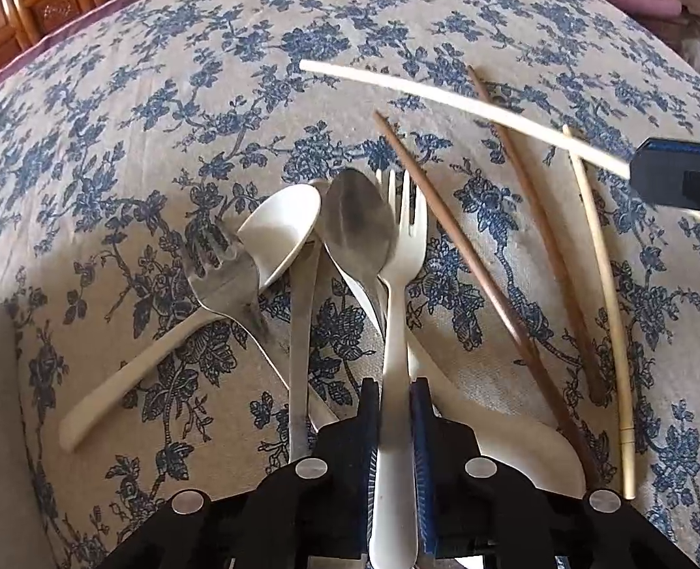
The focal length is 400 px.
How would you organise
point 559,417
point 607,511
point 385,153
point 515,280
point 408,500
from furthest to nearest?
1. point 385,153
2. point 515,280
3. point 559,417
4. point 408,500
5. point 607,511

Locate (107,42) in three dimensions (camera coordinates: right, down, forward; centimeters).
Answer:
(-26.1, -24.9, 30.6)

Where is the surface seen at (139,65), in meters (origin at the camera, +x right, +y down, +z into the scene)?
(-0.181, -0.181, 0.266)

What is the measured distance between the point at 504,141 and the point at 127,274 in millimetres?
199

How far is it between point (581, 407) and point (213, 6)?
1.403 ft

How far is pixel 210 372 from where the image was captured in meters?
0.148

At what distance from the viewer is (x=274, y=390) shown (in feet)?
0.469

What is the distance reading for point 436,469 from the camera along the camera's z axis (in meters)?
0.078

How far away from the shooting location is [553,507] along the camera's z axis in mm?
65

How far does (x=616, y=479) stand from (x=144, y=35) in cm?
47.3

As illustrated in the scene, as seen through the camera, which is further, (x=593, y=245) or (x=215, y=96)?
(x=215, y=96)

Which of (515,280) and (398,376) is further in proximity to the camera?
(515,280)

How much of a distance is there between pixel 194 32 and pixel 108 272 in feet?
0.781

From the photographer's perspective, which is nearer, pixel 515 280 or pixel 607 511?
pixel 607 511

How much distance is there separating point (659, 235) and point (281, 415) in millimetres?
198

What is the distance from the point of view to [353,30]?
0.253m

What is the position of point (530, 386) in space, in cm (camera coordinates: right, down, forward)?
(6.6, 3.8, 13.5)

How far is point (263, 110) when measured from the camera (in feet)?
0.705

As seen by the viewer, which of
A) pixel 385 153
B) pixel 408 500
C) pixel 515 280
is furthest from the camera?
pixel 385 153

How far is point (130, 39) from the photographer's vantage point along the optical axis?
298mm

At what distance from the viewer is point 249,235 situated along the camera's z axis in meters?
0.167

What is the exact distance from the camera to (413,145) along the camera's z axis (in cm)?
19.3

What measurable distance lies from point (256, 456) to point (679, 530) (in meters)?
0.173
